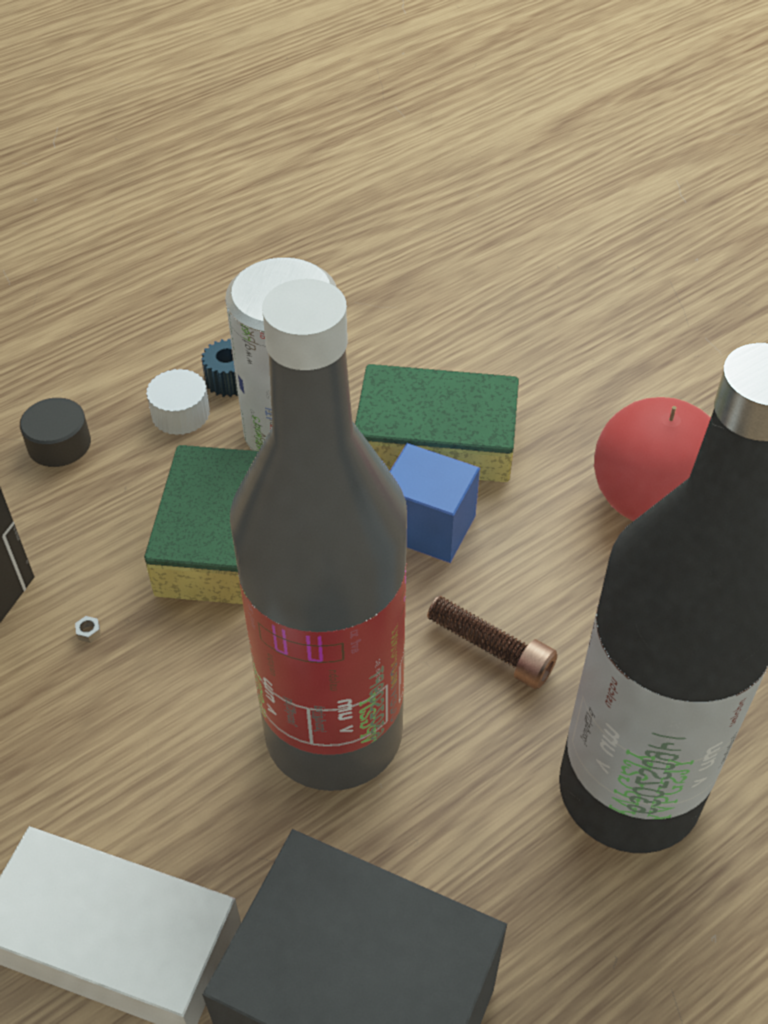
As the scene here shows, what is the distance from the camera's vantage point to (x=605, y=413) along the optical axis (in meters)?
0.813

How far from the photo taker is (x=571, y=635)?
0.699m

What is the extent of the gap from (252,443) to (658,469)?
258 mm

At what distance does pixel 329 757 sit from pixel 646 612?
0.672ft

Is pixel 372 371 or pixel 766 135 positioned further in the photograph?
pixel 766 135

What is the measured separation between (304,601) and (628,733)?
6.16 inches

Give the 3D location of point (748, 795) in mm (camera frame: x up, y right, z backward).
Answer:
(-149, 192, -635)

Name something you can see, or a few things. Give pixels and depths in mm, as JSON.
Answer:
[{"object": "block", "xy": [436, 500], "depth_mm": 703}, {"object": "bolt", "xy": [496, 642], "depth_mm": 675}]

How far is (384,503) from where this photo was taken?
497 mm

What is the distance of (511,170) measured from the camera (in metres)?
0.989

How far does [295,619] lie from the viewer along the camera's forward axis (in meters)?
0.517

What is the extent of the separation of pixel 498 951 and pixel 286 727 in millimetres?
153

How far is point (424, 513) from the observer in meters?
0.707

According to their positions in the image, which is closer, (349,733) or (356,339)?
(349,733)

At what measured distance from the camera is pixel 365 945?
49.8 centimetres

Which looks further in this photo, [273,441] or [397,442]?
[397,442]

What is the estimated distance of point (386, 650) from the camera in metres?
0.557

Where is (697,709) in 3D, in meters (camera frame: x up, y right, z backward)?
(-0.082, 0.131, -0.504)
